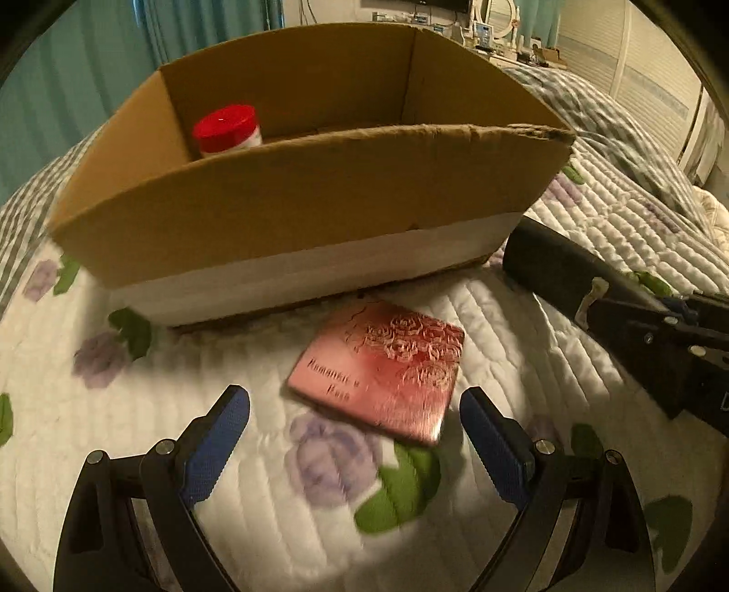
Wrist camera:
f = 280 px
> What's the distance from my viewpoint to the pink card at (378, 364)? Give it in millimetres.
Maybe 123 mm.
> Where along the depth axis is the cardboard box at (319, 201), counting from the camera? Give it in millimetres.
80 mm.
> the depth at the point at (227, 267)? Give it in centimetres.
Roughly 9.6 cm.
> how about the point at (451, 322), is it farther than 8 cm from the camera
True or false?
True
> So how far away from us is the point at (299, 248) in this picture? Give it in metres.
Approximately 0.098 m.
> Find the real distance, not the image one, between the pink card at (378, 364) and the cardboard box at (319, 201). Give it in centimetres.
About 7.5 cm.
